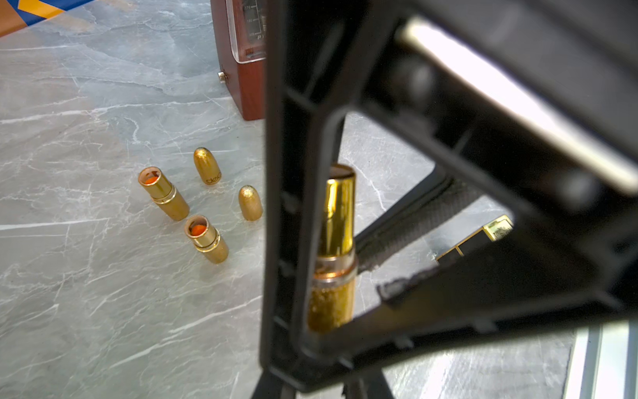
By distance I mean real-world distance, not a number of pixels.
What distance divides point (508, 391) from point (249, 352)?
0.657 ft

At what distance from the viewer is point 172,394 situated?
19.3 cm

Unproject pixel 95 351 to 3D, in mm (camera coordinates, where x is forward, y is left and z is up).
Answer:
(201, 163, -103)

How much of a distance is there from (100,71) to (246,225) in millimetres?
281

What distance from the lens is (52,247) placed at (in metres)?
0.230

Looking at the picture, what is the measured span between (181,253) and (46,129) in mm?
212

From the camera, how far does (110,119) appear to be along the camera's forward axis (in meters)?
0.293

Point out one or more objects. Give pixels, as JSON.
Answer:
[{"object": "gold lipstick", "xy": [335, 218]}]

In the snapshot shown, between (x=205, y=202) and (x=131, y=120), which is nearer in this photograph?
(x=205, y=202)

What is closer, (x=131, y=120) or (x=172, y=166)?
(x=172, y=166)

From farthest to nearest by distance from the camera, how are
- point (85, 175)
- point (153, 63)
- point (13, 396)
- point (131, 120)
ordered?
point (153, 63) > point (131, 120) > point (85, 175) > point (13, 396)

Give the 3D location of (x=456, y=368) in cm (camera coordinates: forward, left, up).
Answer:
(21.2, -10.8, -12.3)

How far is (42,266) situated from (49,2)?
411 millimetres

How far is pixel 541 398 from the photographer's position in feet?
0.681

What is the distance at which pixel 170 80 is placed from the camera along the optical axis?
1.068ft

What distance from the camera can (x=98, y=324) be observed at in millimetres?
208

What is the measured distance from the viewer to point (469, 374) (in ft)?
0.691

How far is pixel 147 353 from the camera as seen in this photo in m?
0.202
